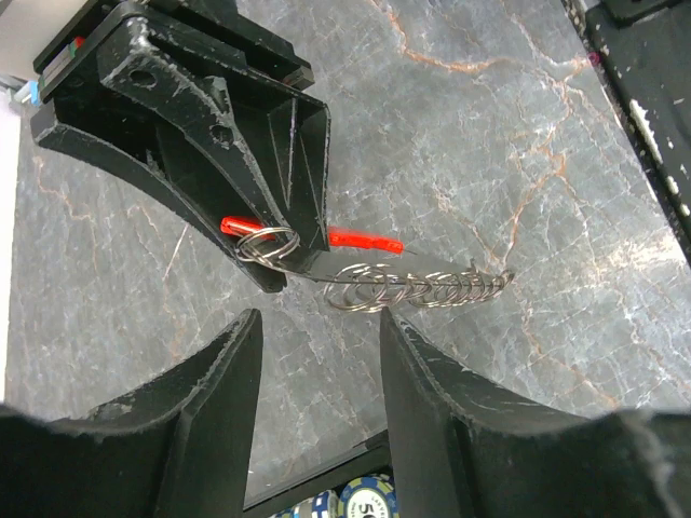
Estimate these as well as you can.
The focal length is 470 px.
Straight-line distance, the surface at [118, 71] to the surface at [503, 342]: 0.26 m.
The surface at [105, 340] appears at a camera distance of 0.49 m.
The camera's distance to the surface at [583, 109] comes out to 0.31 m.
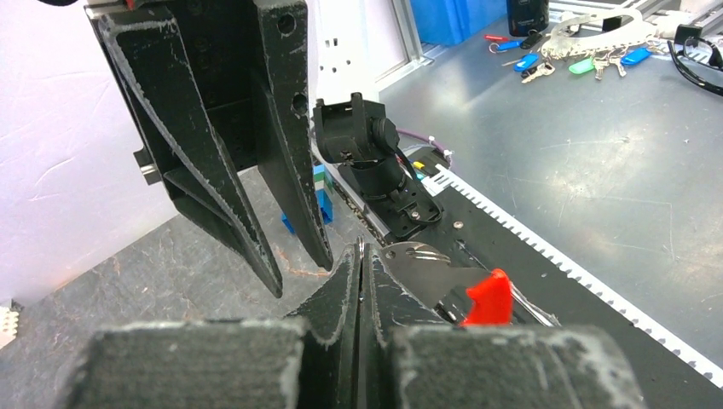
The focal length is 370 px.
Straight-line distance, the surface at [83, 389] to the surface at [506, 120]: 0.57 m.
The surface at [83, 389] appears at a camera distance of 0.03 m.
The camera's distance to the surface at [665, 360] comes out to 0.28 m.
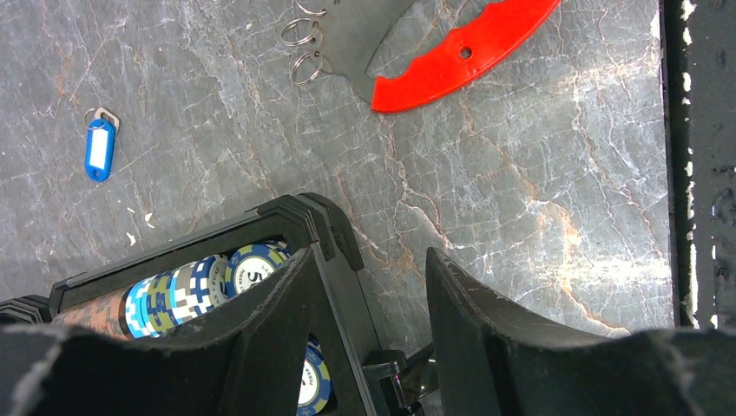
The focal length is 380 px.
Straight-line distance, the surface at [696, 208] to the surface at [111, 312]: 0.31 m.
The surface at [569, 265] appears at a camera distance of 0.20 m.
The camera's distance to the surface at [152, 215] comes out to 0.28 m.
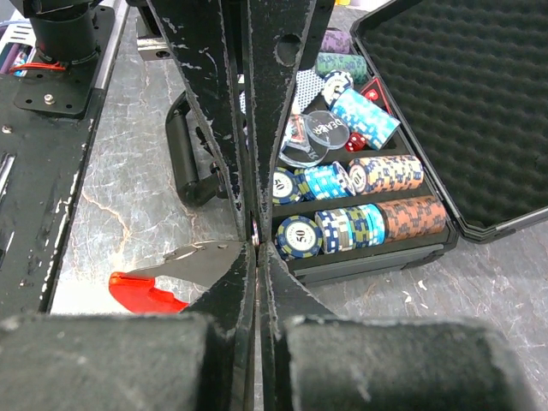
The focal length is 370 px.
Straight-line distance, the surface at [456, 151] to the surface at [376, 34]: 0.20 m.
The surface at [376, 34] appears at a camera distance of 0.50 m.
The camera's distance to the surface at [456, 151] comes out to 0.41 m.
